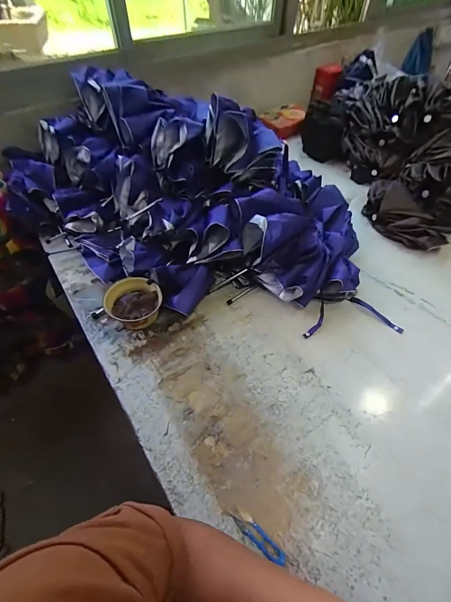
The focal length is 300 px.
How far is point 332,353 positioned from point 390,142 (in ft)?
2.971

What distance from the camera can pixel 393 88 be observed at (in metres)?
1.219

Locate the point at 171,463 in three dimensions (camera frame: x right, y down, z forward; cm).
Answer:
(-10.7, 32.8, 58.1)

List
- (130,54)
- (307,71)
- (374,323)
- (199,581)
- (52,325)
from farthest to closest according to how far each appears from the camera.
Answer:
1. (307,71)
2. (52,325)
3. (130,54)
4. (374,323)
5. (199,581)

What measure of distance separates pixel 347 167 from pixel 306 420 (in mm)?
1079

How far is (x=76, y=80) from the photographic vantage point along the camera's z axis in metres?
0.973

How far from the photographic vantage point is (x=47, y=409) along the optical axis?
149.8 cm

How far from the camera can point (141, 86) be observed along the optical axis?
33.43 inches

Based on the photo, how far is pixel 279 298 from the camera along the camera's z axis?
2.716 ft

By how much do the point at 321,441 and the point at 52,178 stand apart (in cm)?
103.0

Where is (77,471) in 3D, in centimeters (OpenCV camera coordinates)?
(-74.5, 86.6, 147.1)

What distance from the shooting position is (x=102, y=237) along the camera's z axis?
89.2 centimetres

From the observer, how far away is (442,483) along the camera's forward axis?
563 mm

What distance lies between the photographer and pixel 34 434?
4.522 feet

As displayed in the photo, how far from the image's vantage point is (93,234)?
896 mm

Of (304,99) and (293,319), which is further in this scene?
(304,99)

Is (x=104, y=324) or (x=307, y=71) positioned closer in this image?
(x=104, y=324)

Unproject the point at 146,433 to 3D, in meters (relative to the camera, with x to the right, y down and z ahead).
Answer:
(-0.165, 0.279, 0.613)

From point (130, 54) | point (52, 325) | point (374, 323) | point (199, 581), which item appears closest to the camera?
point (199, 581)

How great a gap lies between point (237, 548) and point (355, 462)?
0.386 metres

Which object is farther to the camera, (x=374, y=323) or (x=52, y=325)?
(x=52, y=325)

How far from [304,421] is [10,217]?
1.059 meters

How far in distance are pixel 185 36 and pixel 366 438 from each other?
4.953 ft
